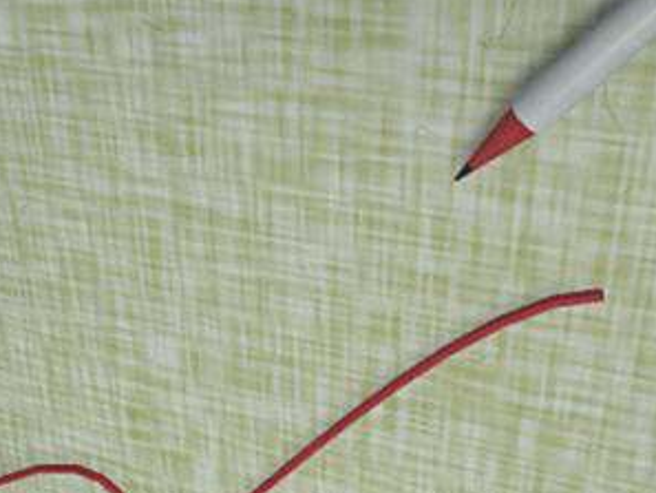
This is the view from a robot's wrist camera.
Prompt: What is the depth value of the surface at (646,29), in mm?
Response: 292mm

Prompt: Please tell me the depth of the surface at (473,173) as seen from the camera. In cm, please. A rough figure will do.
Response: 35cm

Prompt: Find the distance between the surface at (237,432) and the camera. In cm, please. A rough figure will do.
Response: 44cm

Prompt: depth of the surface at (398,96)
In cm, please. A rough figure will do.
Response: 34cm

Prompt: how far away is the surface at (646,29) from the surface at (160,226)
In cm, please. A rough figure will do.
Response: 20cm

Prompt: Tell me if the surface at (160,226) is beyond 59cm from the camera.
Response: No

